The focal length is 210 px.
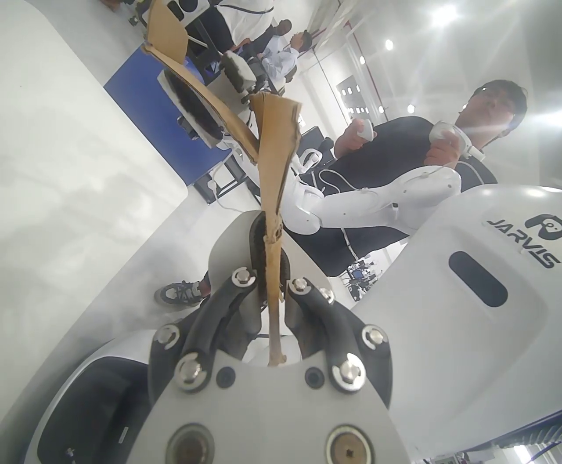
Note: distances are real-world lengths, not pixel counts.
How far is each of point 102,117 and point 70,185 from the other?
23.4cm

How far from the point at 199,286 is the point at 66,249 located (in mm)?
989

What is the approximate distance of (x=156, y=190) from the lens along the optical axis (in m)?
0.507

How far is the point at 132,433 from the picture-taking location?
1.748ft

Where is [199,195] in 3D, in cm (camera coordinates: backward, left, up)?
(-202.7, 71.3, 35.3)

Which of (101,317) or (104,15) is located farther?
(104,15)

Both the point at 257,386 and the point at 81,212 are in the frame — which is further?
the point at 81,212

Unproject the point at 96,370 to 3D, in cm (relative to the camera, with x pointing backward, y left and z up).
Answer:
(-53.7, 48.4, -38.0)

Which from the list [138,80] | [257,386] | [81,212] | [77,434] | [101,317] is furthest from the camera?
[101,317]

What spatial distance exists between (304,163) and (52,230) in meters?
3.294

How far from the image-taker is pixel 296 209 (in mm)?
539

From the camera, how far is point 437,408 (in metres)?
0.193

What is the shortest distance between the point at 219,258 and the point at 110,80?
866 millimetres

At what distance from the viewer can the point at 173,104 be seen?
25.48 inches

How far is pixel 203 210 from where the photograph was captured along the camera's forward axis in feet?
6.426

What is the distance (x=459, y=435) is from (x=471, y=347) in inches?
3.66

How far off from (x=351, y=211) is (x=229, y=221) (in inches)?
76.74

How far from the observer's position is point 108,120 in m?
0.474

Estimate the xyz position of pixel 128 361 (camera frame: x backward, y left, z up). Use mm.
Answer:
(-571, 411, -370)

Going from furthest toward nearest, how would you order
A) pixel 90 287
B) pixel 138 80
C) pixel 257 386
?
pixel 138 80
pixel 90 287
pixel 257 386

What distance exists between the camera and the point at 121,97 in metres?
0.642

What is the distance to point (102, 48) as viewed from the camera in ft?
5.368

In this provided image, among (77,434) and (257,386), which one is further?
(77,434)
